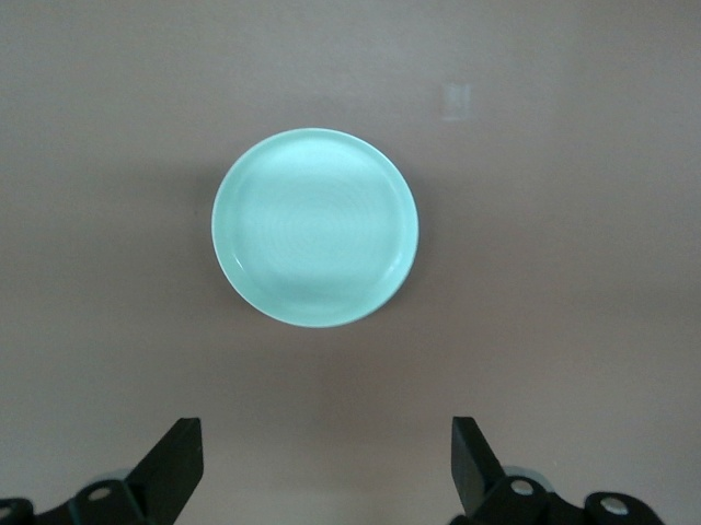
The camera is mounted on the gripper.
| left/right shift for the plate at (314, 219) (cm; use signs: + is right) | -3 |
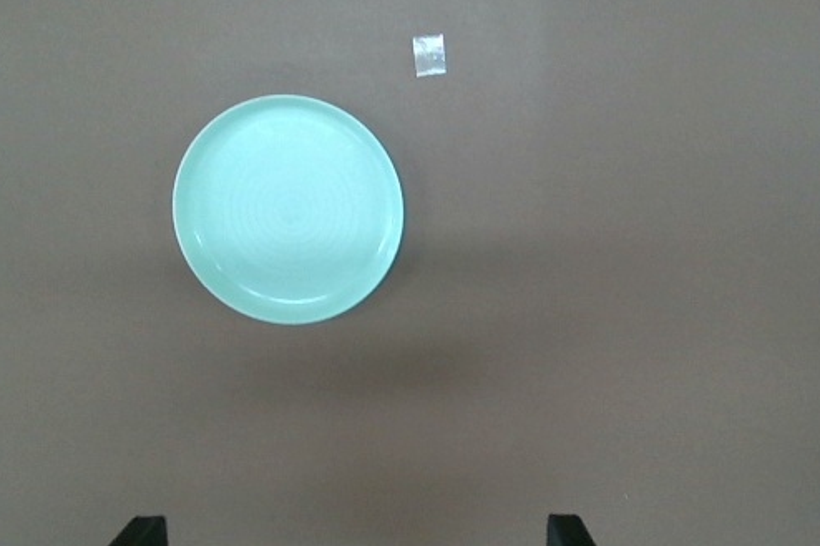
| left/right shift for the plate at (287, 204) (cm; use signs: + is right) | -8 |
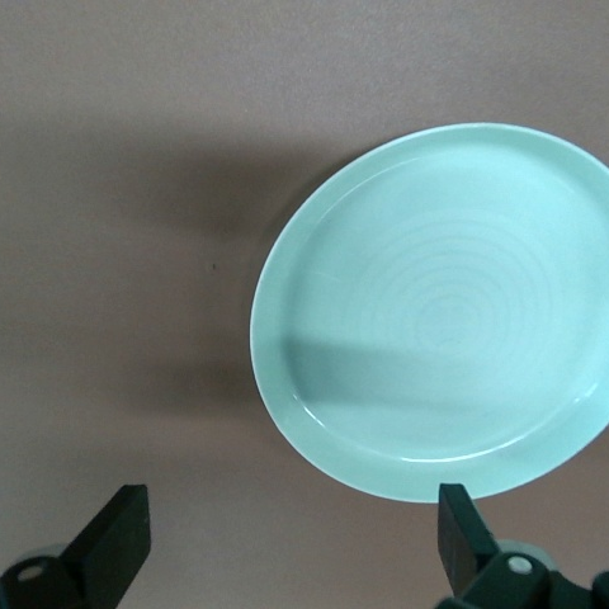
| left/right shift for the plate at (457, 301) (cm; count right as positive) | 7 |
